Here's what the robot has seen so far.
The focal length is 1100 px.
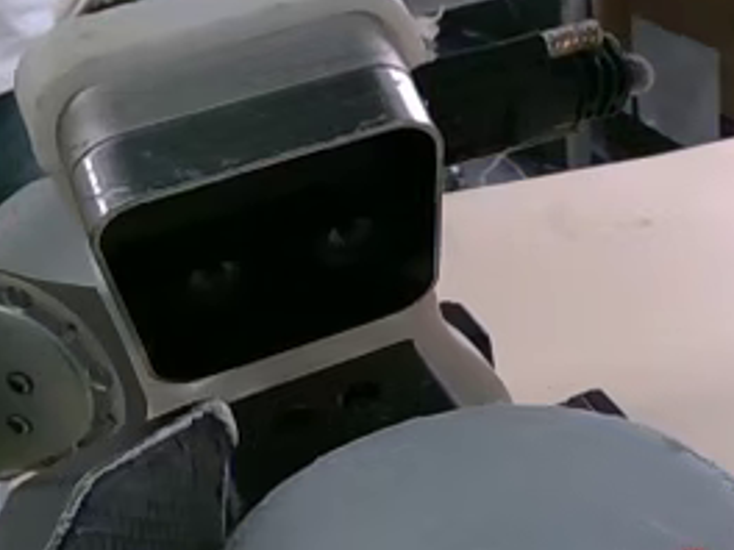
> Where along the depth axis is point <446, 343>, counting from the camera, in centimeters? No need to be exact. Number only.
16
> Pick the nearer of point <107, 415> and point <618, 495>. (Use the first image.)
point <618, 495>
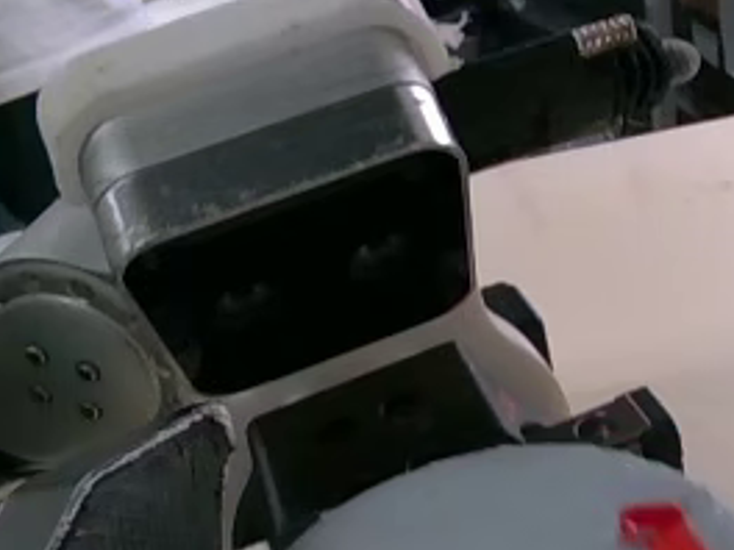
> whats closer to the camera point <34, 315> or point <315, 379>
point <315, 379>
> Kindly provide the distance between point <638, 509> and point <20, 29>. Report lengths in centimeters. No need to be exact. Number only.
106
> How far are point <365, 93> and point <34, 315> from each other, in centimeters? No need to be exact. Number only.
14
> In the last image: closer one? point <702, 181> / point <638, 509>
point <638, 509>
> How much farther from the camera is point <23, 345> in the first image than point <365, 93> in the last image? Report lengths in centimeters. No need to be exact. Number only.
11
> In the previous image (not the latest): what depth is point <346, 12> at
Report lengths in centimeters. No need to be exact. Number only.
14
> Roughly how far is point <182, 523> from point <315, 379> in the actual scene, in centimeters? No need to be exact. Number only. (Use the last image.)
5
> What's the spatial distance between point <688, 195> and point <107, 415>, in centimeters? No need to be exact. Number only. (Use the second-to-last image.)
40
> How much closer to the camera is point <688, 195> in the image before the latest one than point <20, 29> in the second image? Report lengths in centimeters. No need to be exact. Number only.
49
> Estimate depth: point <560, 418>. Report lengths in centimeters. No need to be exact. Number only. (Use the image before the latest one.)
10
